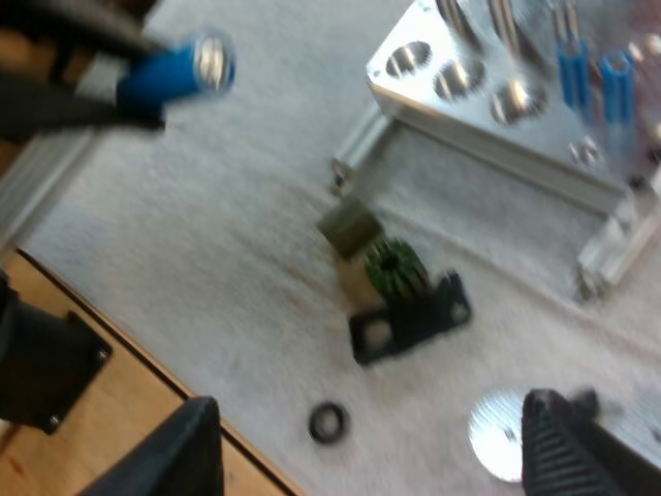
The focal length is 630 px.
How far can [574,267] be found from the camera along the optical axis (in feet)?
1.497

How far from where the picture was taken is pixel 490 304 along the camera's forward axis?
46.2cm

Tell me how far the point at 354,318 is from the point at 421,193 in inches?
4.98

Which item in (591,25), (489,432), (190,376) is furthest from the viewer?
(190,376)

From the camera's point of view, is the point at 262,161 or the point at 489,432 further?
the point at 262,161

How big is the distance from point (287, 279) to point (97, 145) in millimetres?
320

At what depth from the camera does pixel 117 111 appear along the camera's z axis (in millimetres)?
236

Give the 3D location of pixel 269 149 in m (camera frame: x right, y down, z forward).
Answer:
(-0.067, -0.105, 0.612)

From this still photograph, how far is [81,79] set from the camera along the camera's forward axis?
749 millimetres

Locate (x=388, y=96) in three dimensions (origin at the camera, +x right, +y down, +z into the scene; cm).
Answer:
(4.0, -12.8, 50.3)

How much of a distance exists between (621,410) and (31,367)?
446 millimetres

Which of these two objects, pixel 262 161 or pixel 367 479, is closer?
pixel 367 479

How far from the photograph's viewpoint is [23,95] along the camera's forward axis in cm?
21.2

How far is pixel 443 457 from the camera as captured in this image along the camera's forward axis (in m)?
0.428

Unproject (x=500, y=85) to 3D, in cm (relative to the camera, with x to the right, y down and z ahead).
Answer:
(12.2, -13.0, 47.7)

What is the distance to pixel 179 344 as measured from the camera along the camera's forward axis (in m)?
0.554

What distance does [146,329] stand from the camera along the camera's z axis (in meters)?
0.576

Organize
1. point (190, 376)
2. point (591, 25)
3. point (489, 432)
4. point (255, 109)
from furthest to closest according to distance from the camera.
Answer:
1. point (255, 109)
2. point (190, 376)
3. point (591, 25)
4. point (489, 432)

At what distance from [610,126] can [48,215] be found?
0.569 m

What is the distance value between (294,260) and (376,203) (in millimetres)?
87

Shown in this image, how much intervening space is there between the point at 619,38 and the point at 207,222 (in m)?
0.378

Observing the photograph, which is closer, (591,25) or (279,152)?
(591,25)

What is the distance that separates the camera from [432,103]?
0.483 metres
